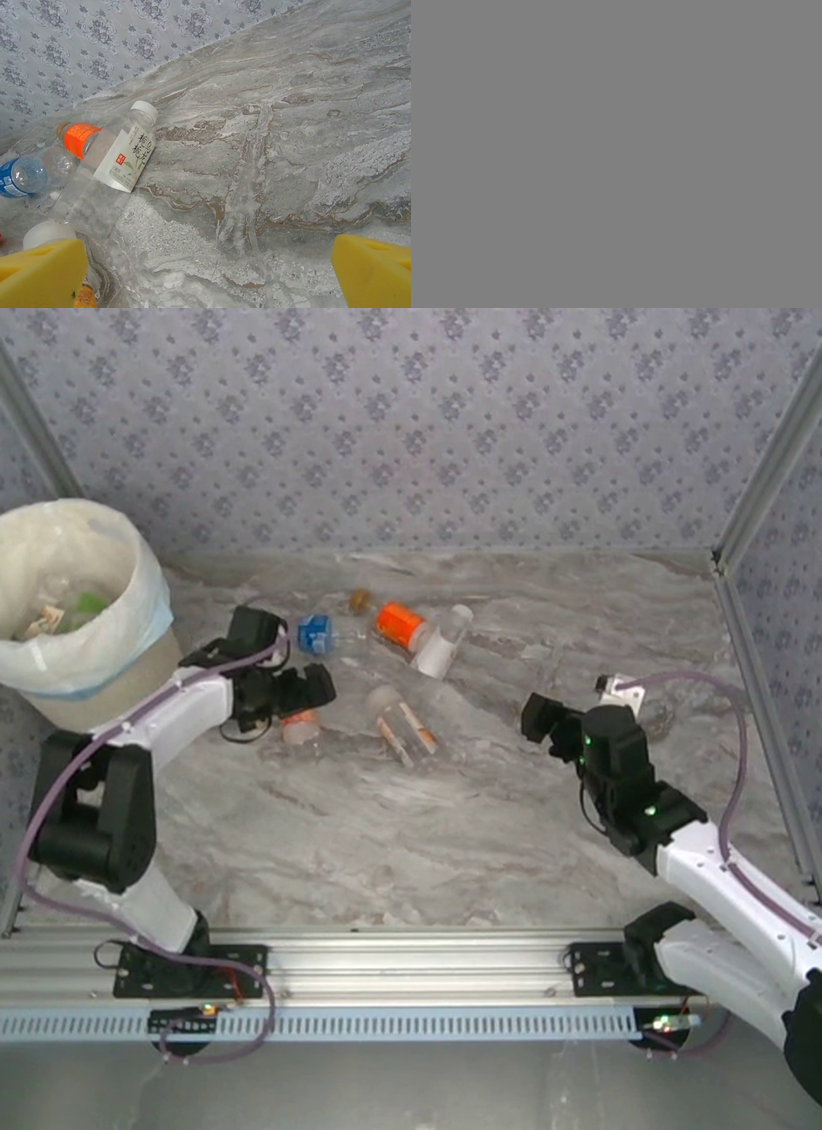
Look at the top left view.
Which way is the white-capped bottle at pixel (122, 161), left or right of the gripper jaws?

Left

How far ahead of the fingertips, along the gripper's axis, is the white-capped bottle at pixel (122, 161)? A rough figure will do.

22 cm

